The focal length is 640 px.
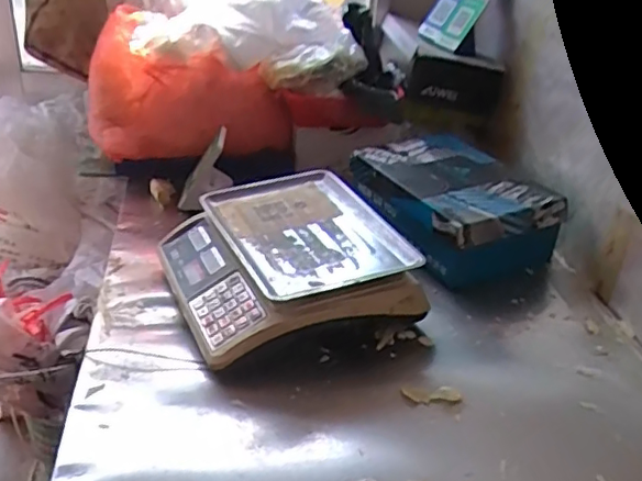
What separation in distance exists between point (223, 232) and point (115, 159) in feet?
1.536

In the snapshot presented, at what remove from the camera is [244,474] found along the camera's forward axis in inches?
28.66

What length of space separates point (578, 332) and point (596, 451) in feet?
0.853

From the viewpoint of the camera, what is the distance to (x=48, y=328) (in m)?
1.308

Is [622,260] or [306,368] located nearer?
[306,368]

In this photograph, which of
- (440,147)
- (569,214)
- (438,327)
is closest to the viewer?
(438,327)

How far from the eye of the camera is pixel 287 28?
136.5 cm

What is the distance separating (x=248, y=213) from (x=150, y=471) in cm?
45.1

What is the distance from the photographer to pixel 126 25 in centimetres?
119.3

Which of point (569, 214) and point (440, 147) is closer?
point (569, 214)

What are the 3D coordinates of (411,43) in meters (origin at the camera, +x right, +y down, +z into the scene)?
(0.211, -0.460, 1.482)

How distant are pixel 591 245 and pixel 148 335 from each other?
0.731m

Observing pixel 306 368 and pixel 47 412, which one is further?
pixel 47 412

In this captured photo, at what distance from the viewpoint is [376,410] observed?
2.696ft

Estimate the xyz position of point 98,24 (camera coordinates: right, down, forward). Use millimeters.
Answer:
(-466, -453, 1333)

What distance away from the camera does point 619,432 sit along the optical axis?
78.5 cm

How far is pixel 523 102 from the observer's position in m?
1.321

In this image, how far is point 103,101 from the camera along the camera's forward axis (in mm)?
1254

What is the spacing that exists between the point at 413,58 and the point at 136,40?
1.894ft

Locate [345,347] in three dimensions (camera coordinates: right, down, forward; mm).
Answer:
(36, 156, 929)

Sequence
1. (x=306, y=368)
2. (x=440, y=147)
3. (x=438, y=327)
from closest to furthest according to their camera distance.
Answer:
1. (x=306, y=368)
2. (x=438, y=327)
3. (x=440, y=147)

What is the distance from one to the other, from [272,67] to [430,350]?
2.308 feet

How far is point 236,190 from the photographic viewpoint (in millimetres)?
1098
